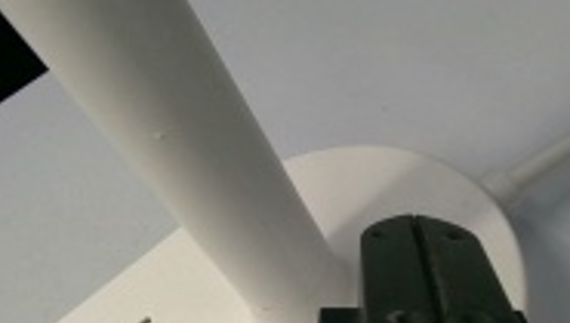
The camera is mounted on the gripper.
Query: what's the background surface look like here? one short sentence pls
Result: It's a plain, pale grey surface.
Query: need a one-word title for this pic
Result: Close-up
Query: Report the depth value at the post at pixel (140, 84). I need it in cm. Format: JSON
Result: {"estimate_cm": 9.8}
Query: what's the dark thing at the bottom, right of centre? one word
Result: Gripper
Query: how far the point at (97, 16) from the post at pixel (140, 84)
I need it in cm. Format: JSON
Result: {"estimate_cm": 1.1}
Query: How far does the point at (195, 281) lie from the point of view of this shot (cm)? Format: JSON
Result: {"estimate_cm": 17.7}
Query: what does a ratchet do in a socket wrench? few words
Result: Allows turning in one direction only
